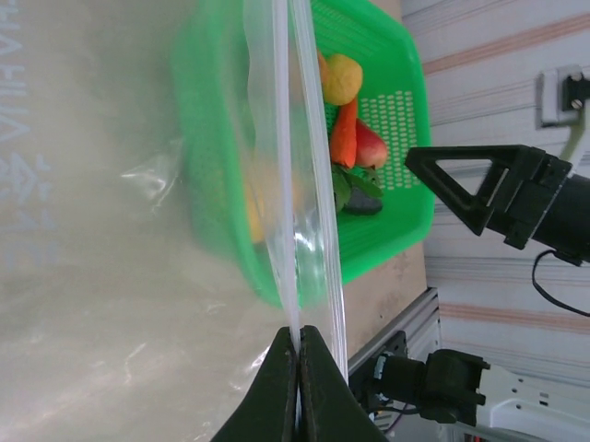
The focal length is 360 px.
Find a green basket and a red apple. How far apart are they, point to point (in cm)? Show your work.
Green basket: pixel (353, 28), depth ~ 38.8 cm
Red apple: pixel (371, 149), depth ~ 47.1 cm
Offset across the image ~ 12.3 cm
Depth offset = 47.1 - 38.8 = 8.3 cm
Distance = sqrt(offset across the image**2 + depth offset**2) = sqrt(12.3**2 + 8.3**2) = 14.8 cm
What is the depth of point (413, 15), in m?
0.747
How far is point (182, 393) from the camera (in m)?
0.292
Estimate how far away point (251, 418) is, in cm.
5.6
